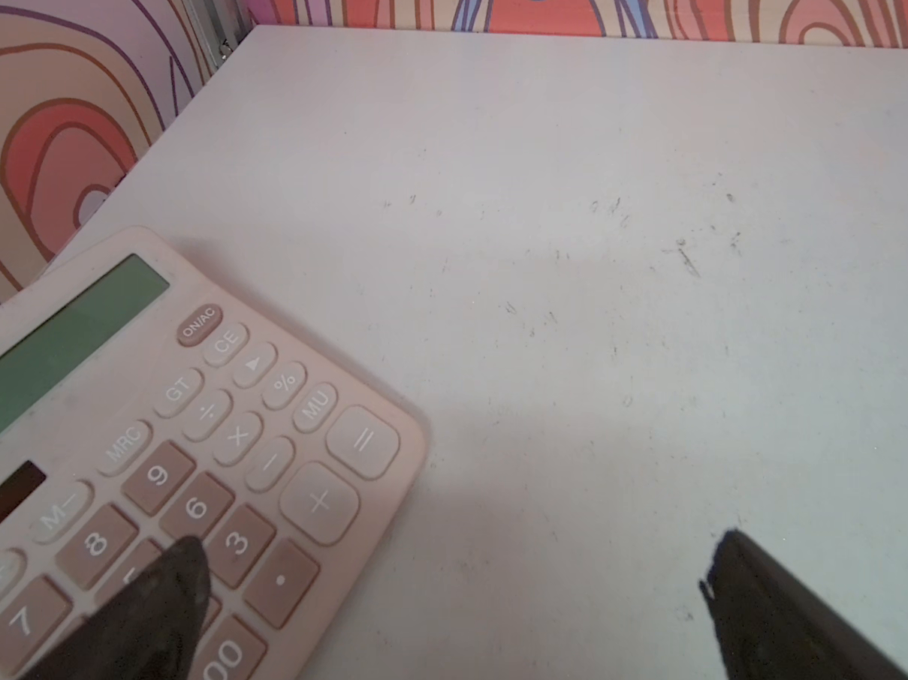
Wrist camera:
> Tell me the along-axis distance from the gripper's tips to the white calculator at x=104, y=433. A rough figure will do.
7 cm.
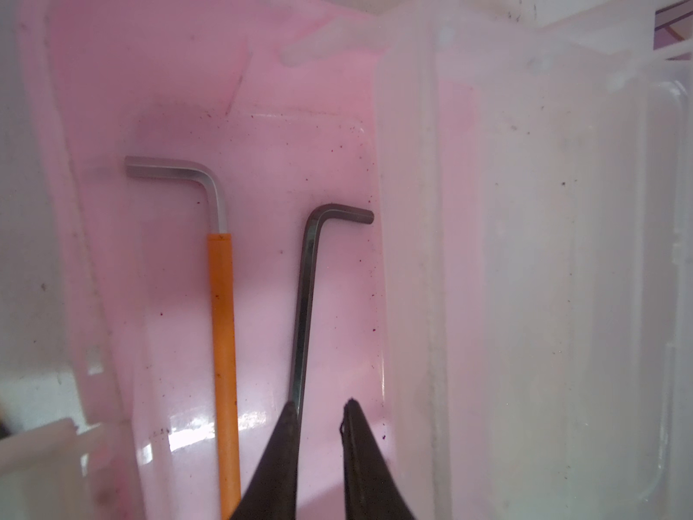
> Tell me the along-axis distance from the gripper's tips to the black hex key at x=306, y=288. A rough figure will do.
8 cm.
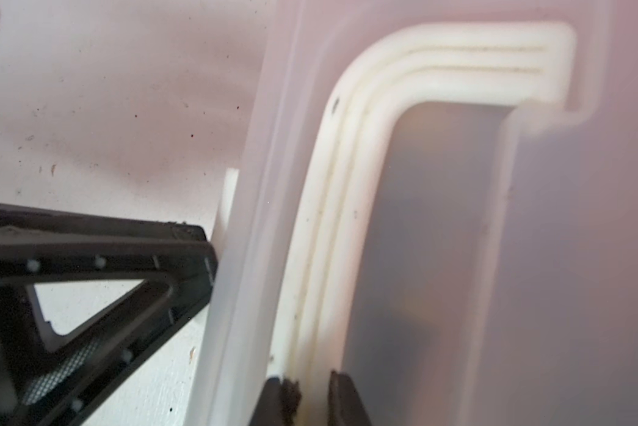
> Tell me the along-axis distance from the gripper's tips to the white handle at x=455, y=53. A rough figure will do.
3 cm.
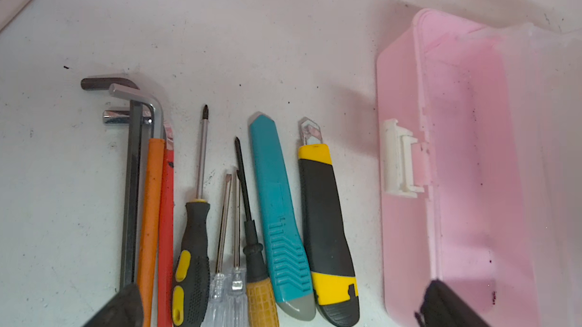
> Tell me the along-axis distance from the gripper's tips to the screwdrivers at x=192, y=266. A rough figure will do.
10 cm.
